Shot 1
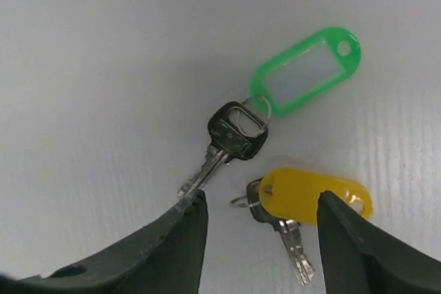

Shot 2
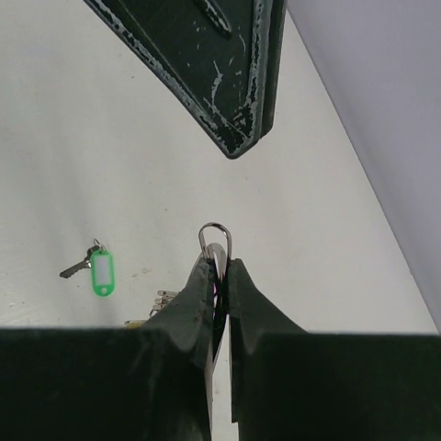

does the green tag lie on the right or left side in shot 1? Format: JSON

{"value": "right"}

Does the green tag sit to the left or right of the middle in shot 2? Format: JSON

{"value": "left"}

